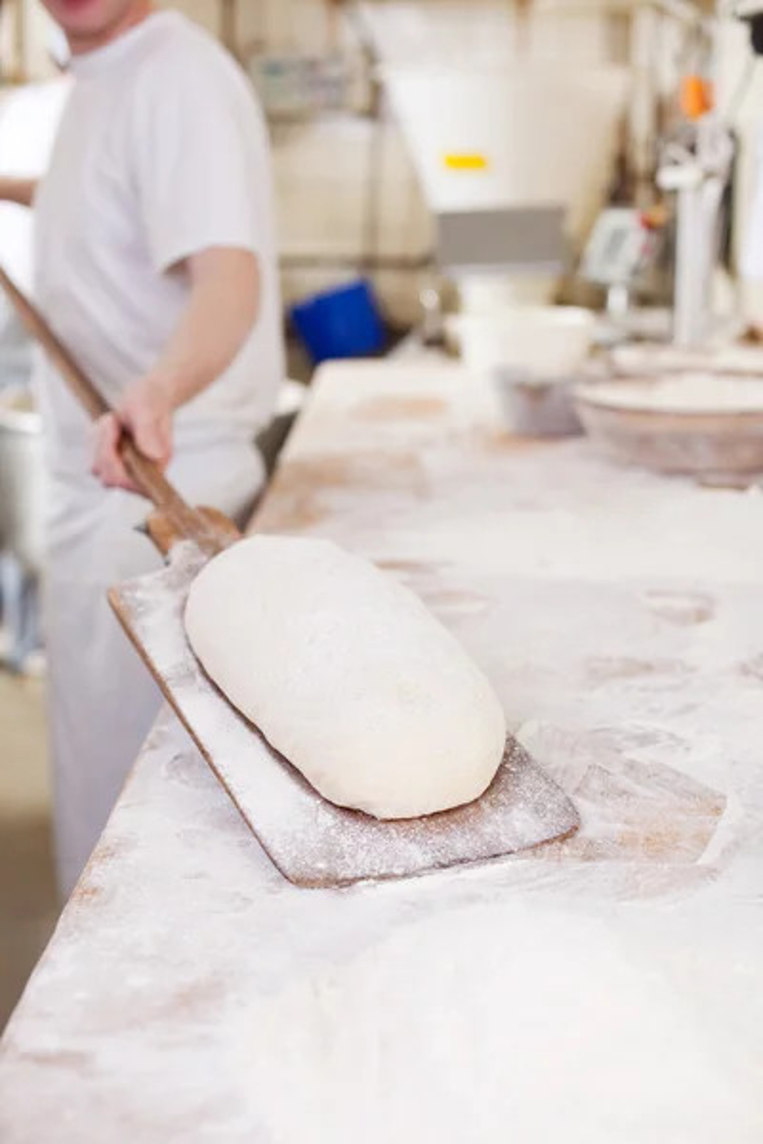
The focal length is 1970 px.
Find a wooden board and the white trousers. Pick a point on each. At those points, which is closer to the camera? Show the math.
Wooden board: pixel (290, 797), depth ≈ 198.5 cm
White trousers: pixel (98, 643), depth ≈ 303.4 cm
Compare the depths: 198.5 < 303.4
Answer: wooden board
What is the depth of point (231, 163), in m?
2.892
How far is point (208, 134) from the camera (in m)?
2.886
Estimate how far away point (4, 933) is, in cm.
363.3
